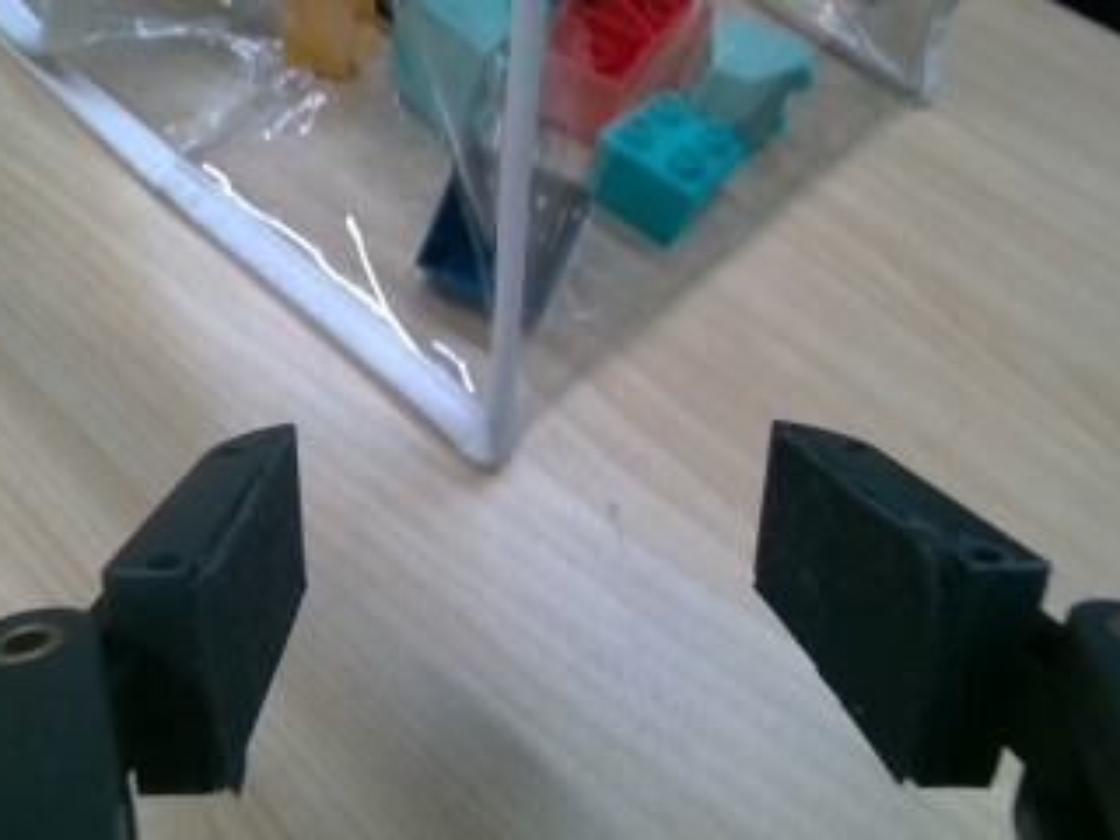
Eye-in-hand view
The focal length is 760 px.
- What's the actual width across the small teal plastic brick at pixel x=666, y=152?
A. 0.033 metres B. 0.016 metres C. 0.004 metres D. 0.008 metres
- A
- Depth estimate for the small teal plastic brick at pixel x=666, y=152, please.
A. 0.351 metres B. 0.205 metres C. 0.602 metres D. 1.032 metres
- B
